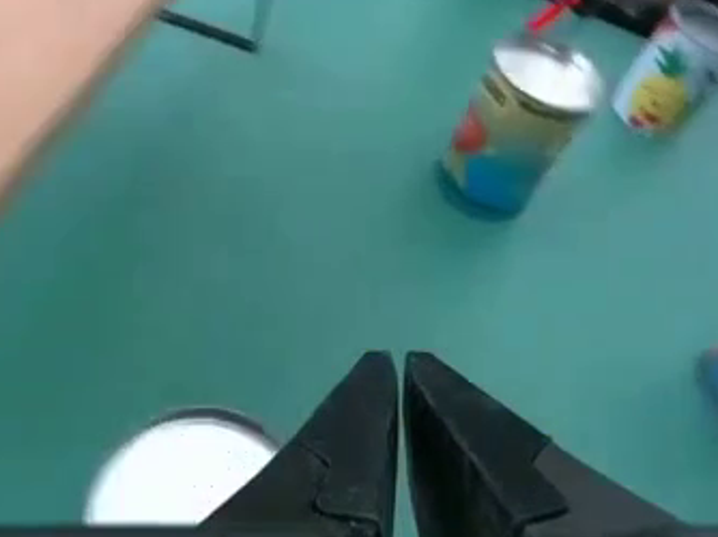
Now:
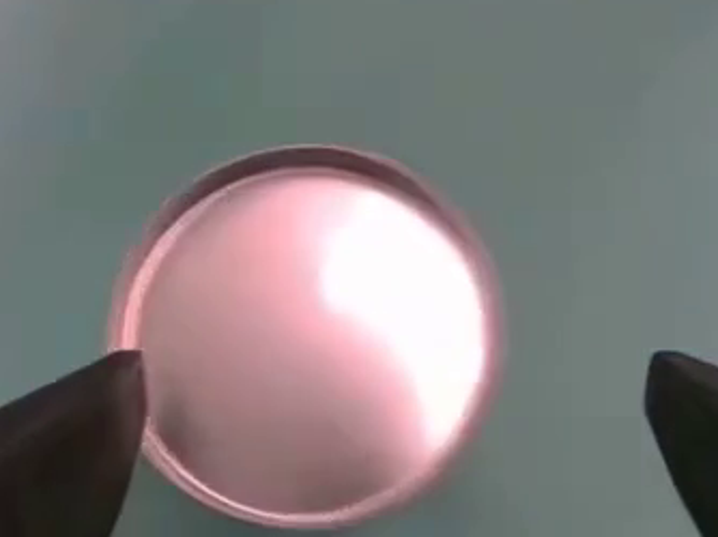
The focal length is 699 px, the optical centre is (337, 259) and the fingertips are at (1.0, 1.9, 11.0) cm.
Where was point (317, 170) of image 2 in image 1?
[212, 420]
